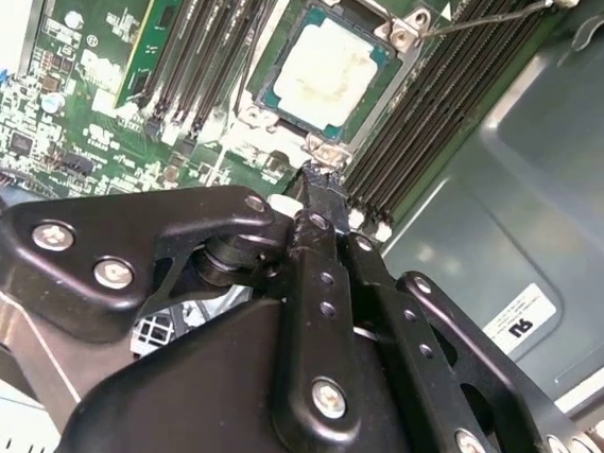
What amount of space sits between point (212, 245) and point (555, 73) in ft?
0.65

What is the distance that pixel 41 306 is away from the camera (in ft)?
0.21

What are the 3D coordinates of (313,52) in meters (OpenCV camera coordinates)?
(0.006, -0.086, 0.205)

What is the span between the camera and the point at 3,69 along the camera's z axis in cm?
20.4

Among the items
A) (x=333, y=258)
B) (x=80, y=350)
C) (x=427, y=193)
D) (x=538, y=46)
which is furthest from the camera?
(x=427, y=193)

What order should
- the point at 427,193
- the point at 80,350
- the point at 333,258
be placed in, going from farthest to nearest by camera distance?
the point at 427,193
the point at 333,258
the point at 80,350

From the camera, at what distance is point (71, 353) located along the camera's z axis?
63mm

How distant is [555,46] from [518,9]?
2.8 cm

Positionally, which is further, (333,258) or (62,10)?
(62,10)

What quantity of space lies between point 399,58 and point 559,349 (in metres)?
0.15

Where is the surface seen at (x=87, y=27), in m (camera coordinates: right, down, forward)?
(-0.105, -0.098, 0.199)

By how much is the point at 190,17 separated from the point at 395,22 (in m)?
0.10

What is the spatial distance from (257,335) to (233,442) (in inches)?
0.86

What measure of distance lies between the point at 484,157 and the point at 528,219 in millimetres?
54

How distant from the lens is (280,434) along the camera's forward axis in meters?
0.06

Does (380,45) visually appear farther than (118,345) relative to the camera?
Yes

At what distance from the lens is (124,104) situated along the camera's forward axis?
195mm

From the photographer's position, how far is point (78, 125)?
0.23 meters

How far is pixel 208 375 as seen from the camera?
6.4cm

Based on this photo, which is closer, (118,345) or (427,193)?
(118,345)

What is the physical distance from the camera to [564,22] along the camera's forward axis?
210 mm

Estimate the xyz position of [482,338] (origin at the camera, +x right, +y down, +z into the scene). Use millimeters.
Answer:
(46, 28, 108)

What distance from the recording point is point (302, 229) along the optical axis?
0.12 m
